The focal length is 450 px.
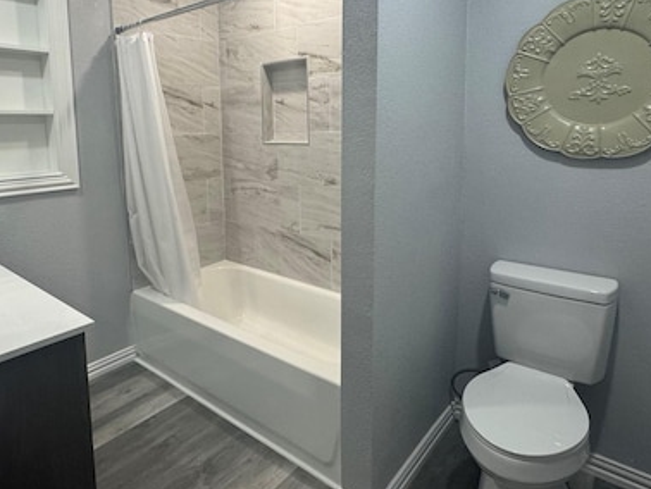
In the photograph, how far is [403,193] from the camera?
4.87 feet

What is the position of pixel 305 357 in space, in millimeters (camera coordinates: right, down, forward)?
(-93, 428, 1861)

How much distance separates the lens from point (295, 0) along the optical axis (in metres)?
2.23

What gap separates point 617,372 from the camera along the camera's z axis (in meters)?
1.86

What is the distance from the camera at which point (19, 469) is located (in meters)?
1.07

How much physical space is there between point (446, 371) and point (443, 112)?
3.75 feet

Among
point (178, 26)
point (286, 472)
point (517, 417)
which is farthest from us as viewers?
point (178, 26)

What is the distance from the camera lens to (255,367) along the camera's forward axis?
194cm

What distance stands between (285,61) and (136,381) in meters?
1.92

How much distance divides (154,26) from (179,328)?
65.6 inches

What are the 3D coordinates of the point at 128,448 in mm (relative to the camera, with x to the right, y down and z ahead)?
(-847, 844, 1949)

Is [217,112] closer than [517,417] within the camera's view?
No

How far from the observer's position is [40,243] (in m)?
2.06

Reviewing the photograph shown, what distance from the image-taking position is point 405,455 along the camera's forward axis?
186cm

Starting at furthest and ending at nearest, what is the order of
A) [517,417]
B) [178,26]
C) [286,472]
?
[178,26], [286,472], [517,417]

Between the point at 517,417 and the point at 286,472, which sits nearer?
the point at 517,417

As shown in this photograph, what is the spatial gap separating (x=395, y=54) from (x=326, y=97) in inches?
40.2

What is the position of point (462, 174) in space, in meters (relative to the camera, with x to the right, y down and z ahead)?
(0.57, -0.31, 1.94)

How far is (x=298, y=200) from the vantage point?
255 cm

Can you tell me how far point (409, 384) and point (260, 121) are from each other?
5.32ft

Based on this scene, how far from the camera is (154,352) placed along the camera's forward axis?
246cm

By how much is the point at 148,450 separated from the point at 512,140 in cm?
196

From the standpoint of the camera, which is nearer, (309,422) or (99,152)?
(309,422)
